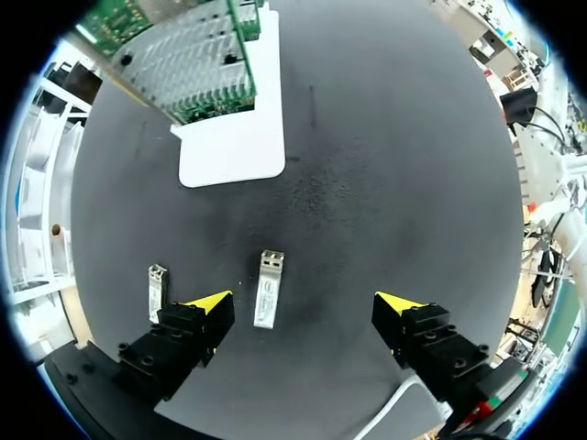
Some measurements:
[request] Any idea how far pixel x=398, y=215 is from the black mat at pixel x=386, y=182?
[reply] 0.026 m
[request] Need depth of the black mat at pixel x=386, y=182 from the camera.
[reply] 0.133 m
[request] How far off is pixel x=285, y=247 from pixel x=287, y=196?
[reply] 0.035 m
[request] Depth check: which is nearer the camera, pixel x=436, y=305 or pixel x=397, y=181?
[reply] pixel x=436, y=305
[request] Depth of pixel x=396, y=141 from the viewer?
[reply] 0.133 m
